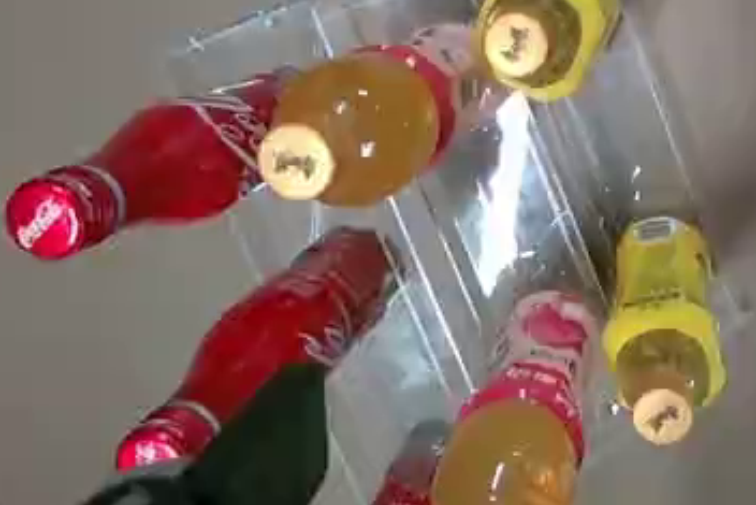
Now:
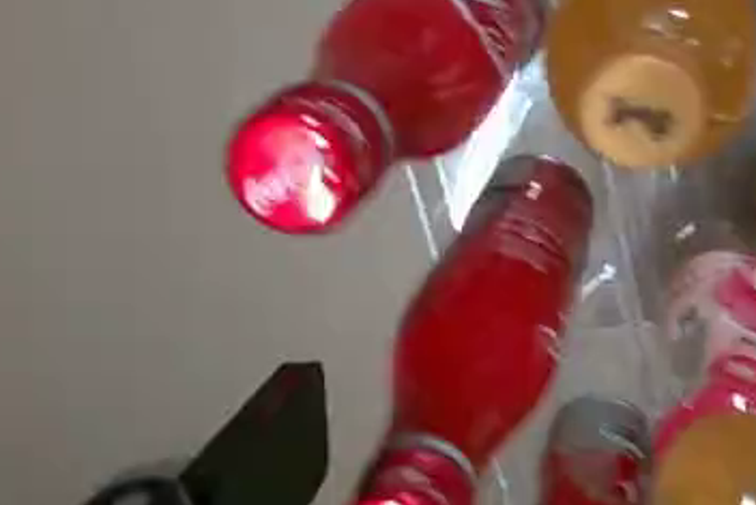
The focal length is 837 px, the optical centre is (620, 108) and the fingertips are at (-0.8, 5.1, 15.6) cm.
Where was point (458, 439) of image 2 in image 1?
[210, 403]
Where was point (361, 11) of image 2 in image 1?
[130, 125]
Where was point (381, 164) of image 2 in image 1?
[116, 217]
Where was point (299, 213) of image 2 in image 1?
[50, 245]
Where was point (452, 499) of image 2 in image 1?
[195, 437]
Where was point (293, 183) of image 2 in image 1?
[44, 226]
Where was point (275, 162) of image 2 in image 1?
[34, 213]
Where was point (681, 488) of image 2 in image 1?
[453, 463]
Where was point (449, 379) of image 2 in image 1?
[219, 367]
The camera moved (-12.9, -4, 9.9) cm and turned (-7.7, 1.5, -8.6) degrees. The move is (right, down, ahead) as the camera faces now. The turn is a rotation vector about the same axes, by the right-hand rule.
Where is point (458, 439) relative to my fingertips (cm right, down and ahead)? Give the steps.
Match in image 1: (210, 403)
Lens distortion: small
Without the rotation = (210, 403) rotated by (7.7, -1.5, 8.6) degrees = (166, 221)
Shift in x = 166 - 458 = -292 px
Pixels from centre = 166 - 620 = -454 px
Depth = (focal length · move right - pixels from centre · move ahead) / shift = (837 · (-12.9) - (-454) · 9.9) / (-292) = (-10797.3 - (-4494.6)) / (-292) = -6302.7 / (-292) = 21.6 cm
Right of the camera = (x - centre x) · depth / focal length = (458 - 620) · 21.6 / 837 = -4.2 cm
Down from the camera = (y - centre y) · depth / focal length = (439 - 108) · 21.6 / 837 = 8.5 cm
Offset = (right, down, depth) - fingertips = (-4.2, 8.5, 21.6) - (-0.8, 5.1, 15.6) = (-3.4, 3.4, 6.0) cm
Would the fingertips close on that exact spot? no
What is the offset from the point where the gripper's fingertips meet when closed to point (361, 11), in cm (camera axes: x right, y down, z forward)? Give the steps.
Match in image 1: (130, 125)
Lens distortion: small
Without the rotation = (130, 125) rotated by (7.7, -1.5, 8.6) degrees = (105, -66)
Shift in x = 105 - 361 = -256 px
Pixels from centre = 105 - 620 = -515 px
Depth = (focal length · move right - pixels from centre · move ahead) / shift = (837 · (-12.9) - (-515) · 9.9) / (-256) = (-10797.3 - (-5098.5)) / (-256) = -5698.8 / (-256) = 22.3 cm
Right of the camera = (x - centre x) · depth / focal length = (361 - 620) · 22.3 / 837 = -6.9 cm
Down from the camera = (y - centre y) · depth / focal length = (11 - 108) · 22.3 / 837 = -2.6 cm
Offset = (right, down, depth) - fingertips = (-6.9, -2.6, 22.3) - (-0.8, 5.1, 15.6) = (-6.1, -7.7, 6.7) cm
Would the fingertips close on that exact spot? no
